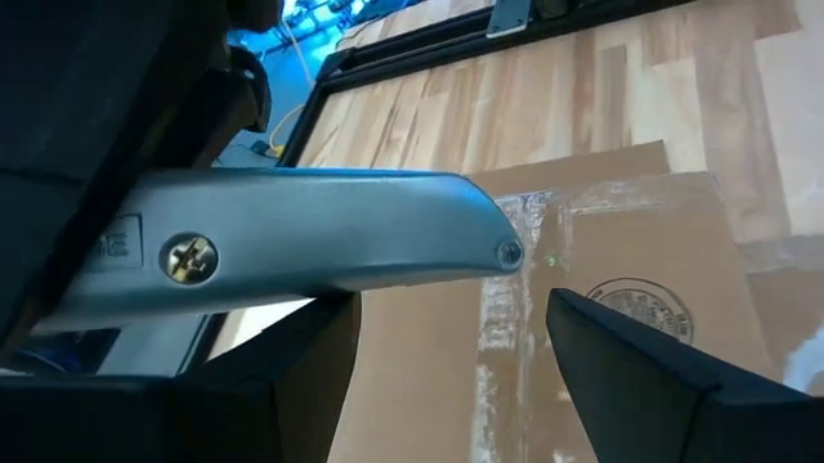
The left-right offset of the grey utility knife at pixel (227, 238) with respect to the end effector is 0.048 m left.
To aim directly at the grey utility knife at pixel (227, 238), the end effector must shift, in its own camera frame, up.
